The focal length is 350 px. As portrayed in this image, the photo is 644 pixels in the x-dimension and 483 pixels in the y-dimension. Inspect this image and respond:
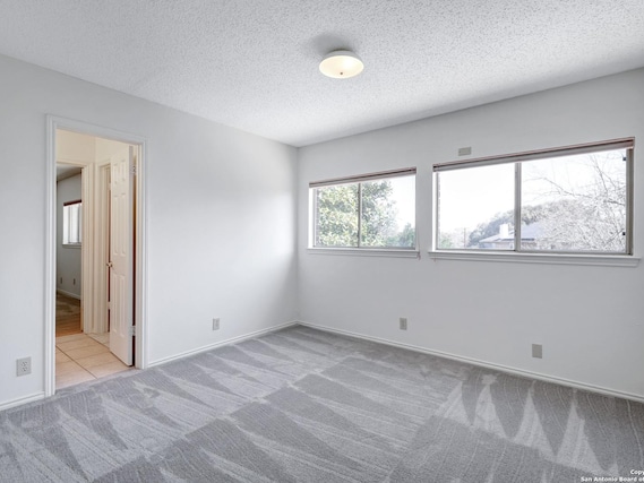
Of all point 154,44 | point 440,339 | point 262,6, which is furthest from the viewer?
point 440,339

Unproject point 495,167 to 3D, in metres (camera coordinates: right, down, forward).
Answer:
(1.64, -0.69, 3.33)

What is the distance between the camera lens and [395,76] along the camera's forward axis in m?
2.75

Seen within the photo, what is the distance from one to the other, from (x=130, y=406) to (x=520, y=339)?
3202mm

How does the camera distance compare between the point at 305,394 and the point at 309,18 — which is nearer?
the point at 309,18

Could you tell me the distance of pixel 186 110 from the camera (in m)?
3.43

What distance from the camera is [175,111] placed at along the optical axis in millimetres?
3402

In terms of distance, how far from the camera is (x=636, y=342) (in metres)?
2.64

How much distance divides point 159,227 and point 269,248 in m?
1.49

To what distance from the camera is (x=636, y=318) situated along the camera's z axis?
2.64m

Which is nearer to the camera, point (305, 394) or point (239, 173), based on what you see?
point (305, 394)

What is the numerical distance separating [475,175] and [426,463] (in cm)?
259

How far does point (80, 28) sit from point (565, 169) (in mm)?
3685

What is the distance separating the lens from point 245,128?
401 cm

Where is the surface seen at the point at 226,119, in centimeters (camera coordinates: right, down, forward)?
(-101, -130, 370)

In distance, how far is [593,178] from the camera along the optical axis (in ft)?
9.36

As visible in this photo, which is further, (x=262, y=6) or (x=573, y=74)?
(x=573, y=74)

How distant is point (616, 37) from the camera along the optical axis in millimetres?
2228

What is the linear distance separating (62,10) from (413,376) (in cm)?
354

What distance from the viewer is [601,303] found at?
276cm

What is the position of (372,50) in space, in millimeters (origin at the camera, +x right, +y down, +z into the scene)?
(344, -1296, 2372)

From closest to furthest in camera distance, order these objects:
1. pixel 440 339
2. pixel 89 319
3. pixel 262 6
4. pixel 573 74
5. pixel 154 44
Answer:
pixel 262 6 → pixel 154 44 → pixel 573 74 → pixel 440 339 → pixel 89 319

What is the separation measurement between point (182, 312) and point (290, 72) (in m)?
2.46
